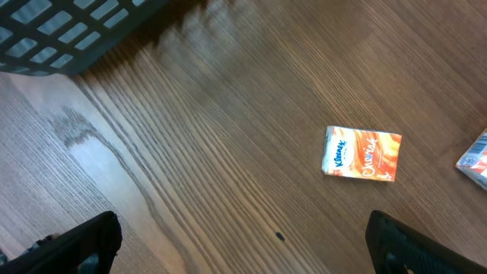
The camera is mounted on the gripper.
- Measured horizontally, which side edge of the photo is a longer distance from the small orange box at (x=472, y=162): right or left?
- Left.
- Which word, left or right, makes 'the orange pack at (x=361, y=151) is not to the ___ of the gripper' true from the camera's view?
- Left.
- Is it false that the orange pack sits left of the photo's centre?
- Yes.
